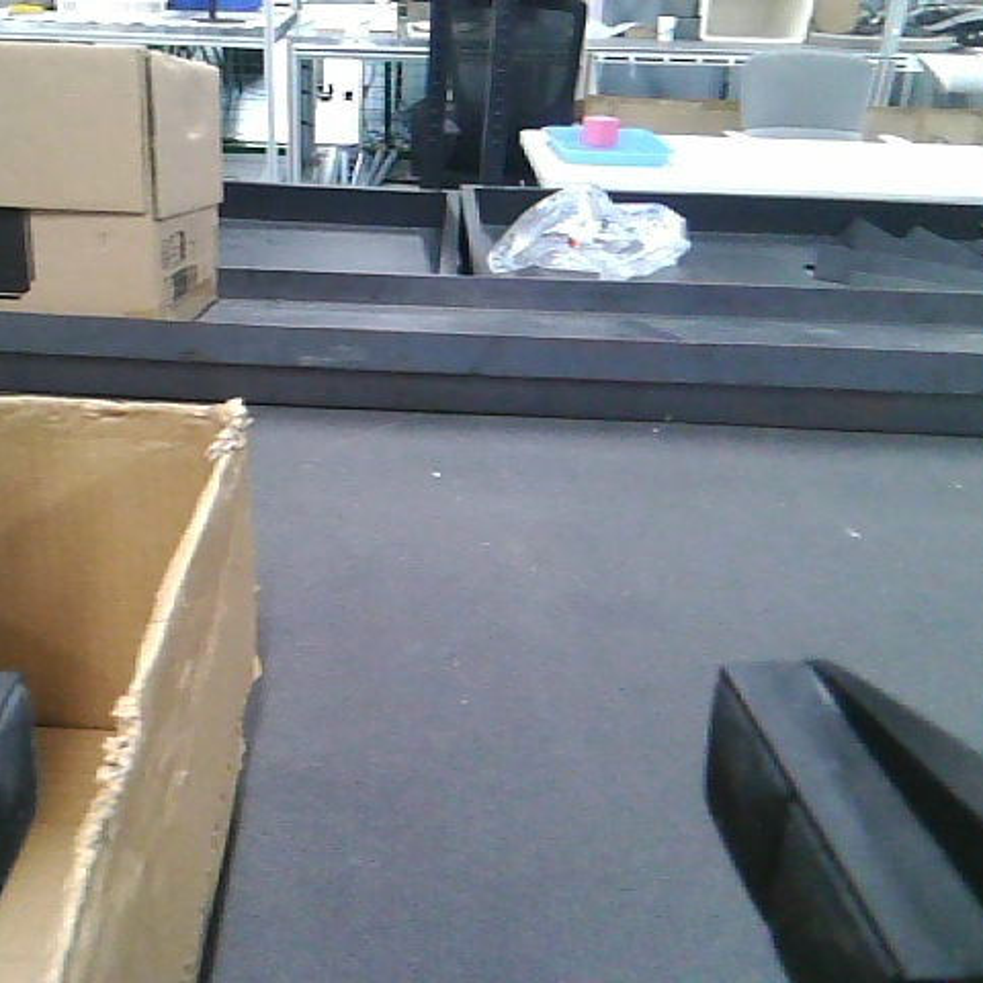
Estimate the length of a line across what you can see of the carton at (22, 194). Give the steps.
Real size: about 22.8 cm
Opposite edges: (18, 310), (28, 44)
Size in pixels = sqrt((28 - 18)^2 + (310 - 44)^2) = 266 px
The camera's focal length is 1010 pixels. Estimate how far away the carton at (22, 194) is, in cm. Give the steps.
Depth = focal length * real size / size in pixels = 1010 * 22.8 / 266 = 86.6 cm
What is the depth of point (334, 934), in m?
0.441
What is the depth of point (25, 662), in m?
0.519
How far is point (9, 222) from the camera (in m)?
0.892
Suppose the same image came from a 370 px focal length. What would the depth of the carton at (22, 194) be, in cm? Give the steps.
Depth = focal length * real size / size in pixels = 370 * 22.8 / 266 = 31.7 cm
